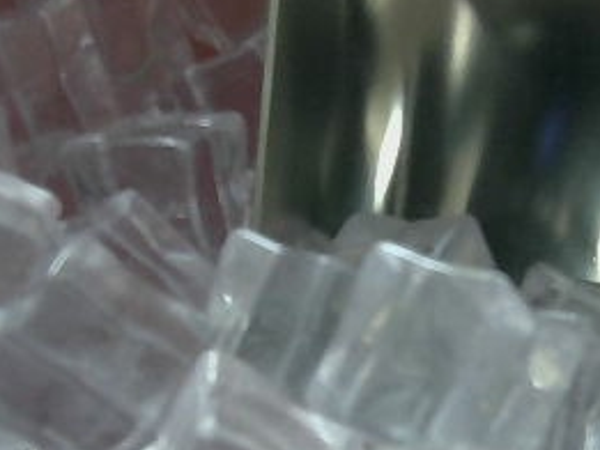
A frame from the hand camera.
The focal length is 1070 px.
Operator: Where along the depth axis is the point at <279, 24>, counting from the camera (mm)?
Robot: 186
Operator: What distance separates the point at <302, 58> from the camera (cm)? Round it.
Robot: 19
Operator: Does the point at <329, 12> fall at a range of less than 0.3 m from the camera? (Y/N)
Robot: Y
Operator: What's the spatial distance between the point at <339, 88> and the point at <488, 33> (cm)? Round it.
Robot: 3
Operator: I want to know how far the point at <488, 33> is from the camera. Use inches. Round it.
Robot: 7
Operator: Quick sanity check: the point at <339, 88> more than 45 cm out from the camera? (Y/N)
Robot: N
